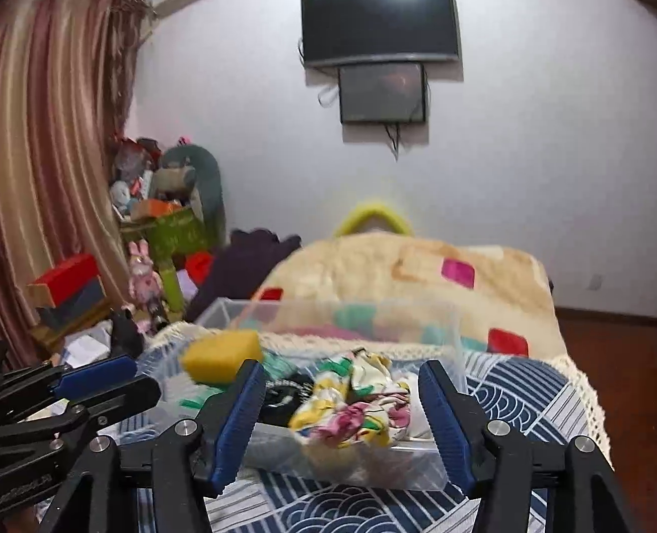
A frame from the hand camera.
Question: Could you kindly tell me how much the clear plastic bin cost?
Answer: Sorry, the photo can't show its price.

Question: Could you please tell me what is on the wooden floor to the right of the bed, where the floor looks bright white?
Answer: The floor is actually reddish-brown, and looks bare.

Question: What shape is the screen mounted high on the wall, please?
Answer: The screen is rectangular.

Question: At what distance from the camera does the yellow sponge at pixel 222,355 appear? Roughly is fine. Reply in plain English.
Answer: 0.2 m from the camera.

